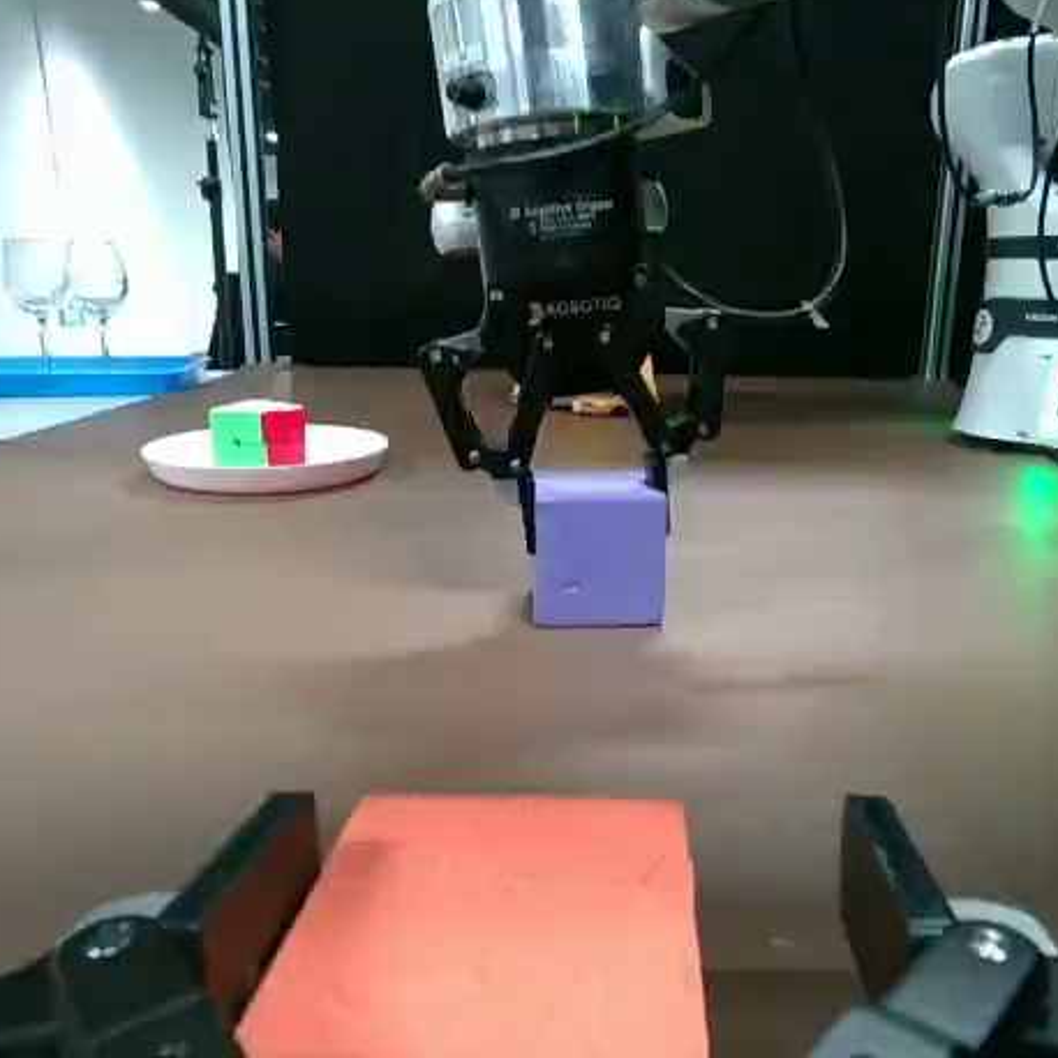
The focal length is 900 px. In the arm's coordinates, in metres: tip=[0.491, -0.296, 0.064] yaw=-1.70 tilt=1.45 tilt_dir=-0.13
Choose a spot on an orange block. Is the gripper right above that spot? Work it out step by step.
Orange block: at (509, 922)
Spot straight below the gripper: (585, 832)
Error right in the image: about -0.010 m
Error up in the image: about -0.022 m
Image right, in the arm's axes = (cos(yaw), sin(yaw)) = (cos(-1.70), sin(-1.70)) = (-0.129, -0.992)
Image up, in the arm's axes = (-sin(yaw), cos(yaw)) = (0.992, -0.129)
Move = error right * image right + error up * image up = -0.010 * (-0.129, -0.992) + (-0.022) * (0.992, -0.129) = (-0.021, 0.013) m
New position = tip + move = (0.491, -0.296) + (-0.021, 0.013) = (0.470, -0.283) m
Distance to move = sqrt((-0.021)^2 + 0.013^2) = 0.025 m
Lined up (within 0.02 m)? 0.025 >= 0.02, so no
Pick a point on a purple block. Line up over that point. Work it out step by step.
Purple block: at (599, 546)
Spot straight below the gripper: (585, 832)
Error right in the image: about -0.009 m
Error up in the image: about 0.249 m
Image right, in the arm's axes = (cos(yaw), sin(yaw)) = (cos(-1.70), sin(-1.70)) = (-0.129, -0.992)
Image up, in the arm's axes = (-sin(yaw), cos(yaw)) = (0.992, -0.129)
Move = error right * image right + error up * image up = -0.009 * (-0.129, -0.992) + 0.249 * (0.992, -0.129) = (0.248, -0.023) m
New position = tip + move = (0.491, -0.296) + (0.248, -0.023) = (0.739, -0.319) m
Distance to move = sqrt(0.248^2 + (-0.023)^2) = 0.249 m
Lined up already (within 0.02 m)? 0.249 >= 0.02, so no
